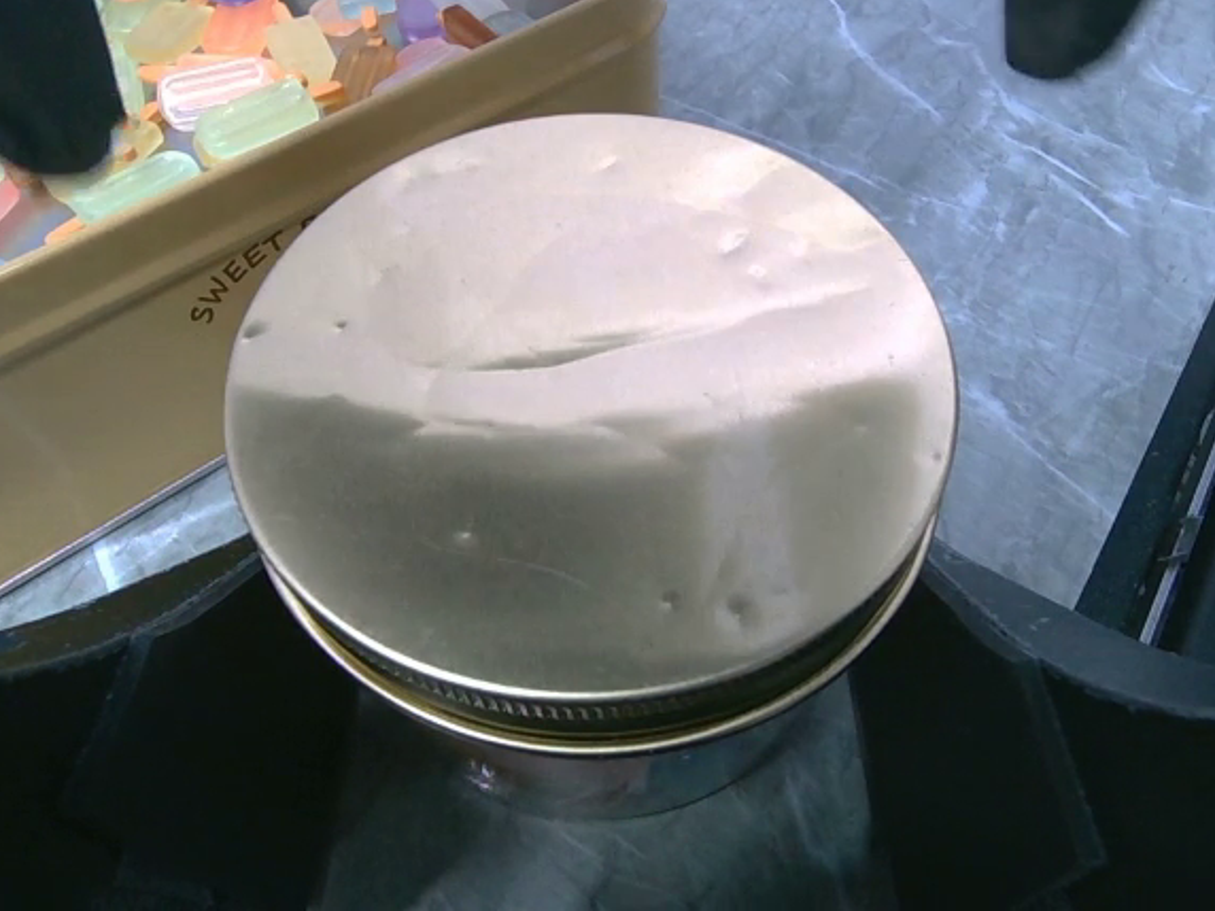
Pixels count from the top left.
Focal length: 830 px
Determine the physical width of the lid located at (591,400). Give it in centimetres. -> 8 centimetres
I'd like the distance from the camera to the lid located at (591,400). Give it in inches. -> 3 inches
